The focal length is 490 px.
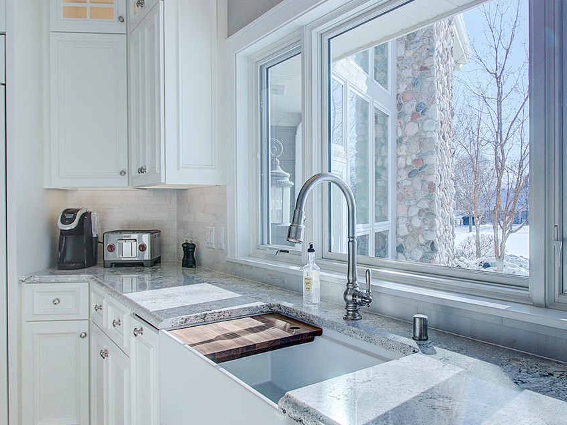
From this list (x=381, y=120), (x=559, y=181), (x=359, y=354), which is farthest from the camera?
(x=381, y=120)

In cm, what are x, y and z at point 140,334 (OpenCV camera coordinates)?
(-51, 45, 190)

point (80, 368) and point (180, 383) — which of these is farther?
point (80, 368)

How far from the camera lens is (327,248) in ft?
7.12

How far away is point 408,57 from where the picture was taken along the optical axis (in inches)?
77.0

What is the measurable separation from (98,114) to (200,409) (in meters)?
2.06

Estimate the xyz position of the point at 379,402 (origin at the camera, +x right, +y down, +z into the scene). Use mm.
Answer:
(181, 356, 905)

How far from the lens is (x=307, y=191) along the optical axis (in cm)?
153

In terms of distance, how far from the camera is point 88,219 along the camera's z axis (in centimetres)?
306

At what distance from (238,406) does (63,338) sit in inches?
72.3

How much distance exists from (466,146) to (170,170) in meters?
1.53

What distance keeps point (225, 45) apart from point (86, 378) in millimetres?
1907

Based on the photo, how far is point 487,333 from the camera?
49.7 inches

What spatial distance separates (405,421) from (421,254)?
3.40 ft

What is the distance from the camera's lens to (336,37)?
2.13 meters

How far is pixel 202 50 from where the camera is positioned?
8.85ft

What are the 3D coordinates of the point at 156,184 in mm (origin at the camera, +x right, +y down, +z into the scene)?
(-642, -142, 2663)

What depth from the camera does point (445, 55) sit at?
5.75 feet

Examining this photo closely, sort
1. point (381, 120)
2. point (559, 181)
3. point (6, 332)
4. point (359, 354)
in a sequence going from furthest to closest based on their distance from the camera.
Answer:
1. point (6, 332)
2. point (381, 120)
3. point (359, 354)
4. point (559, 181)

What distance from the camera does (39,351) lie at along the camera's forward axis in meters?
2.75

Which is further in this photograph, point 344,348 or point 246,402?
point 344,348

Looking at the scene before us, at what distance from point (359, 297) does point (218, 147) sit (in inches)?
58.2

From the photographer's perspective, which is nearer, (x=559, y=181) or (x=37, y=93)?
(x=559, y=181)
